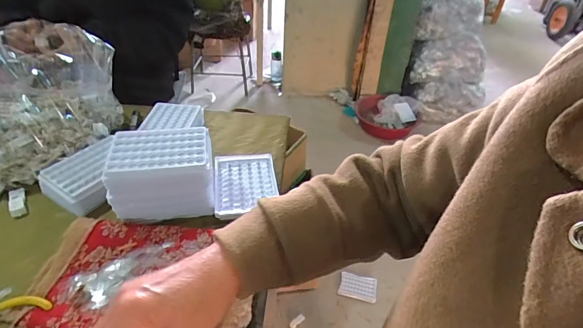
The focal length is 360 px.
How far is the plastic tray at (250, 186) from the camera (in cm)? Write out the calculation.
Opposite edges: (235, 155), (235, 218)
Physical size ≈ 9.8 cm
Size in pixels = 218 - 155 = 63 px
Depth = focal length · physical size / size in pixels = 360 · 9.8 / 63 = 56.0 cm
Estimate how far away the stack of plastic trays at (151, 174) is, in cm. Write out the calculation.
Opposite edges: (101, 176), (213, 176)
Physical size ≈ 15.5 cm
Size in pixels = 213 - 101 = 112 px
Depth = focal length · physical size / size in pixels = 360 · 15.5 / 112 = 49.8 cm
